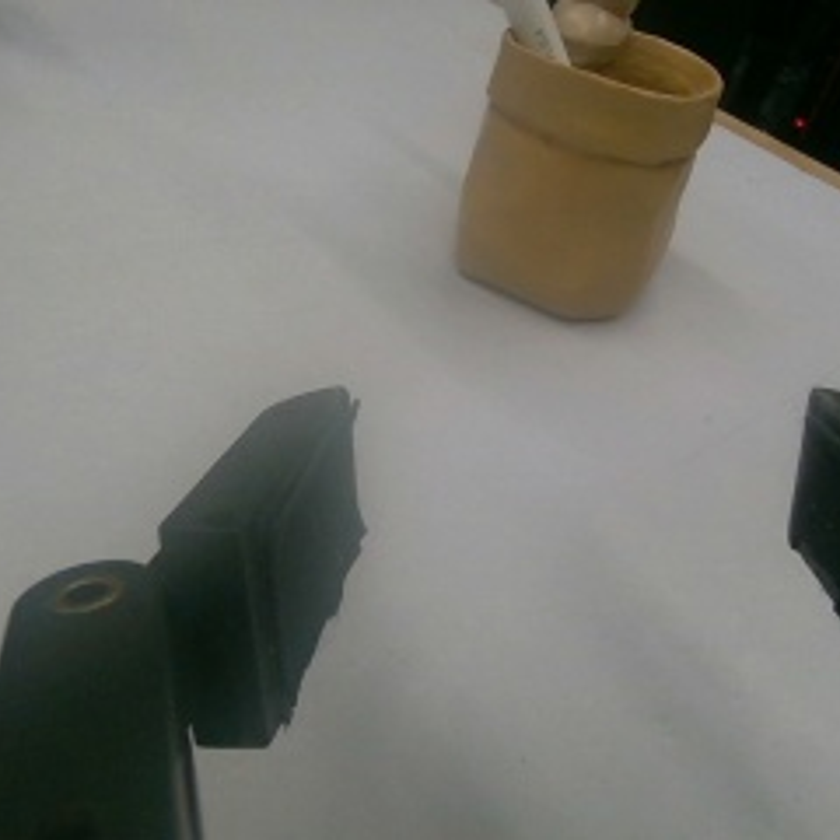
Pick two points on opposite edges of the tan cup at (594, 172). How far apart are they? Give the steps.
True span ~ 6.3 cm
Endpoints: (480, 137), (677, 198)
Span in pixels = sqrt((677 - 480)**2 + (198 - 137)**2) = 206 px
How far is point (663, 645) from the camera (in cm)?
16.4
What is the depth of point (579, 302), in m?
0.25
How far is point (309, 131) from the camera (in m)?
0.32
